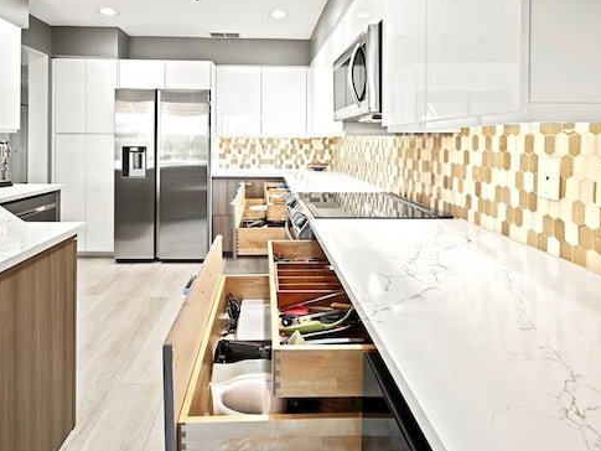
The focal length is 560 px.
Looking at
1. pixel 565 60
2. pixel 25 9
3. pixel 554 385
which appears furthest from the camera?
pixel 25 9

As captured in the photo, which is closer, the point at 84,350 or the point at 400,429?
the point at 400,429

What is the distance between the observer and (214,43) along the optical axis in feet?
21.4

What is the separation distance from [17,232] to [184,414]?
1.16 m

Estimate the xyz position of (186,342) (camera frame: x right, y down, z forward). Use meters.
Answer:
(-0.24, 0.25, 1.17)

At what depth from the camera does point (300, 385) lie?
1241 mm

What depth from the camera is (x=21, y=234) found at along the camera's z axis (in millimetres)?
1890

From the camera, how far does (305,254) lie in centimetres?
249

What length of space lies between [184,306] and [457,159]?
148 cm

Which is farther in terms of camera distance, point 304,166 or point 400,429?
point 304,166

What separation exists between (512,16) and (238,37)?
19.1 feet

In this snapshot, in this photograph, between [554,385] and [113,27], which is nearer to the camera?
[554,385]

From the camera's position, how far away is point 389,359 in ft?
2.85

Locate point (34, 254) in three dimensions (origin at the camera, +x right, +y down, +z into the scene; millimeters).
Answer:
(-838, 91, 1723)

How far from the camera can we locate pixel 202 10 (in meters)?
5.28

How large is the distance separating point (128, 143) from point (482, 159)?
451cm

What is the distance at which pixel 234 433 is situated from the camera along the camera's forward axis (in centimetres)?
113

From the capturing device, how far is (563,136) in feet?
4.87

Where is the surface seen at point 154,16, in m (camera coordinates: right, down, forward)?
(-1.44, -2.05, 5.51)

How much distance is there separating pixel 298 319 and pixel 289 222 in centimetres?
226

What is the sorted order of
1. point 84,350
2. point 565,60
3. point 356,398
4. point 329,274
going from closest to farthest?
point 565,60, point 356,398, point 329,274, point 84,350

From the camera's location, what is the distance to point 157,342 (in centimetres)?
342

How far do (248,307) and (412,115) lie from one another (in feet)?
2.96
